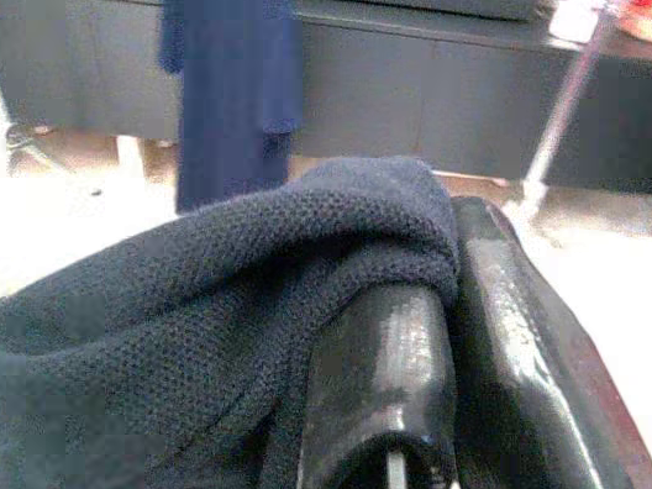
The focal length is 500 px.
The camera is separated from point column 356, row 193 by 0.067 metres.
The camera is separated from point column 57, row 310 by 0.070 metres.
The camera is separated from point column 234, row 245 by 0.064 metres.
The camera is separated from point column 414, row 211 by 0.066 metres.
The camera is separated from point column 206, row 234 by 0.065 metres.
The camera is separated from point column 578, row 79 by 0.802 metres.
